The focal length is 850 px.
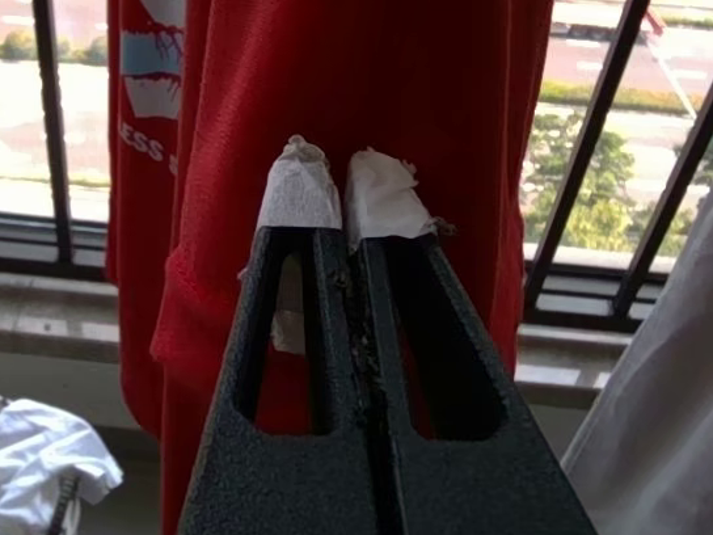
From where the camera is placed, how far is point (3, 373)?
119.3 centimetres

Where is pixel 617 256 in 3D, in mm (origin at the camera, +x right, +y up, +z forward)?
(361, 17, 1232)

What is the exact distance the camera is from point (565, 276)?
1235mm

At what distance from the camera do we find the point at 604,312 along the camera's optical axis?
3.962 feet

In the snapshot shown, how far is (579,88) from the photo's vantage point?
3.358 feet

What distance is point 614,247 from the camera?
4.001ft

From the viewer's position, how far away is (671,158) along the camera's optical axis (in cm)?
110.6

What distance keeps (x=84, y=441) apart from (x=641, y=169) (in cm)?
75.4

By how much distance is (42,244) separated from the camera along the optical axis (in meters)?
1.162

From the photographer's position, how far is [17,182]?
1.140 metres

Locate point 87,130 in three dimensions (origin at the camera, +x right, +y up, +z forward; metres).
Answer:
(-0.345, 0.175, 1.061)

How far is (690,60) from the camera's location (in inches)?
39.43

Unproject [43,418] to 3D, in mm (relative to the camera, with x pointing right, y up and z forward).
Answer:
(-348, -169, 933)
